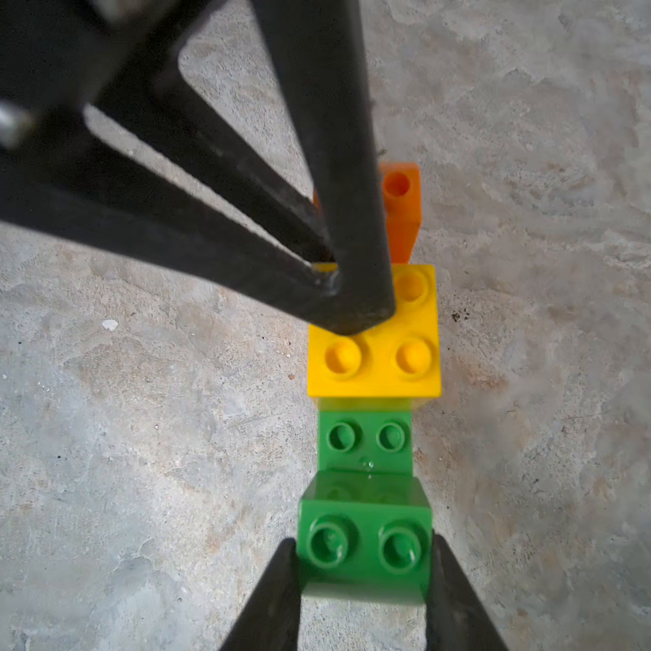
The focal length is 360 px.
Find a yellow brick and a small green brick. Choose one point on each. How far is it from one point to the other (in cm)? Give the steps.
Yellow brick: pixel (383, 362), depth ≈ 9.7 cm
Small green brick: pixel (365, 516), depth ≈ 8.7 cm
Difference in the image plane ≈ 3.4 cm
Depth difference = 9.7 − 8.7 = 1.0 cm
Straight-line distance = √(difference in the image plane² + depth difference²) = √(3.4² + 1.0²) = 3.5 cm
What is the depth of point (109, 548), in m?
0.204
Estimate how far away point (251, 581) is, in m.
0.201
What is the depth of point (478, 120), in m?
0.272
